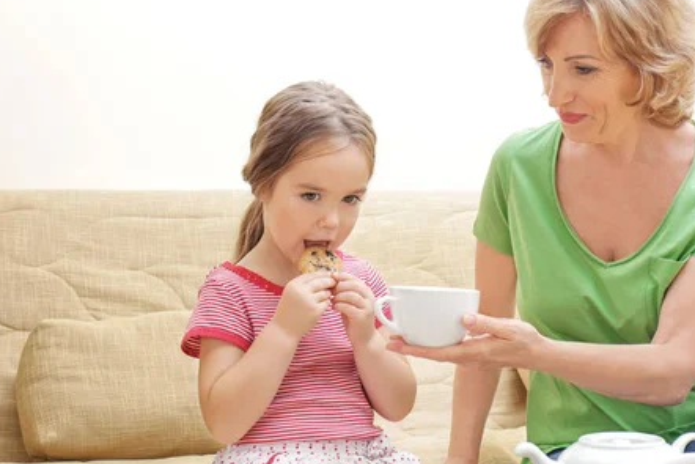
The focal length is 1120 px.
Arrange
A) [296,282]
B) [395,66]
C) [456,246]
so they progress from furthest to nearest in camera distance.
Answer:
[395,66], [456,246], [296,282]

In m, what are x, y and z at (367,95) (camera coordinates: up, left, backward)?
(0.36, -0.05, -2.97)

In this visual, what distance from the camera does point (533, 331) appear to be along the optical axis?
1456 millimetres

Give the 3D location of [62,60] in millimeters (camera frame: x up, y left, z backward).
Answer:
(408, 679, -2691)

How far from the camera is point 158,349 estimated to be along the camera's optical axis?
2153 millimetres

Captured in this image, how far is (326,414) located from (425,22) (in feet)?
5.54

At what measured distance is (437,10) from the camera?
10.1ft

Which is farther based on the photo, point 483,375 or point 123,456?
point 123,456

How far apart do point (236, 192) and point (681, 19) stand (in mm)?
1154

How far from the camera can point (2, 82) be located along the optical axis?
2651 mm

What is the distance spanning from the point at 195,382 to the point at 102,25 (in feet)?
3.37

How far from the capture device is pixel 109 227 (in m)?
2.38

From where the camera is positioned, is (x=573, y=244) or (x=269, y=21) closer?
(x=573, y=244)

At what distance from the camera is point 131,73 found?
2.75 metres

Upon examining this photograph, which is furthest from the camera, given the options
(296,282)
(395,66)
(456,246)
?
(395,66)

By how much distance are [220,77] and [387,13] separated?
502mm

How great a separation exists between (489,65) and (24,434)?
1.65 metres

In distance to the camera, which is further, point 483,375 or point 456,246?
point 456,246

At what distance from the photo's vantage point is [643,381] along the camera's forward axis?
1.57 meters

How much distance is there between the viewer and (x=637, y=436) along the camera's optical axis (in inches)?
48.7

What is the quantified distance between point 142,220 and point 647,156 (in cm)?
113

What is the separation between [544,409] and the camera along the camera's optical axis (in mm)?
1739

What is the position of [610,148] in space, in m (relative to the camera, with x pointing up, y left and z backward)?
(0.13, -0.41, -1.75)
